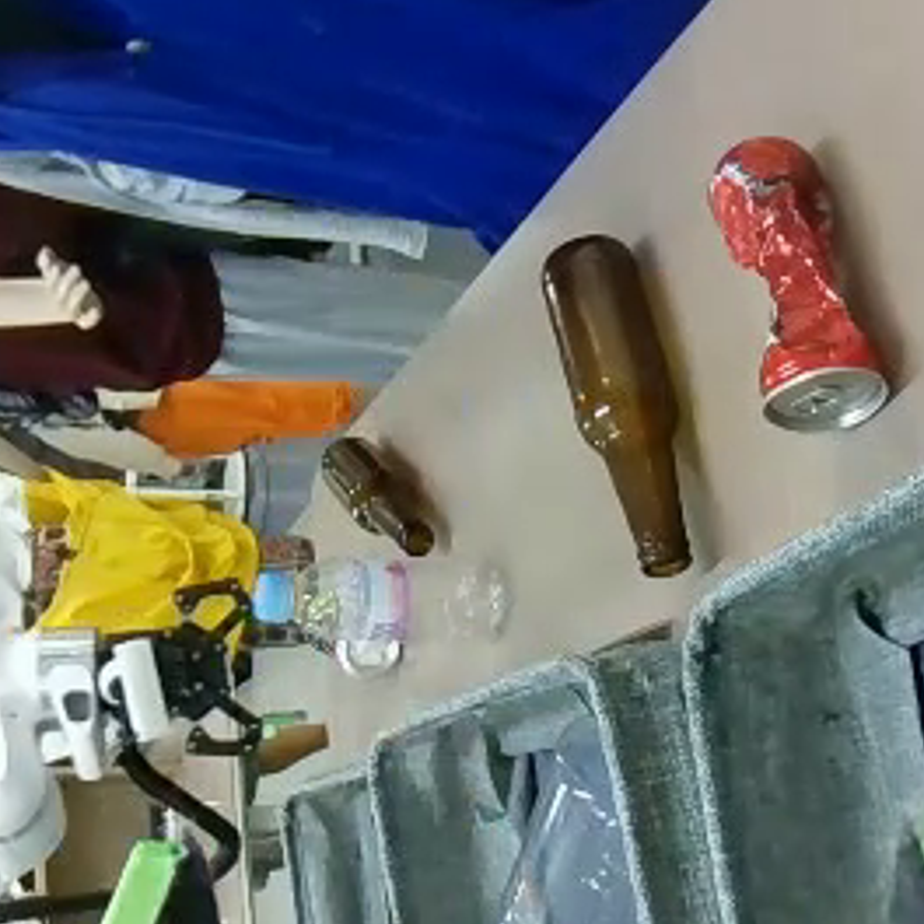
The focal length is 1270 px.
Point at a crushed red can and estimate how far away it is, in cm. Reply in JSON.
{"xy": [824, 379], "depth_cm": 49.2}
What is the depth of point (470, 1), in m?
0.68
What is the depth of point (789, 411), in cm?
51.4
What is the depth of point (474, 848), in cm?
78.8
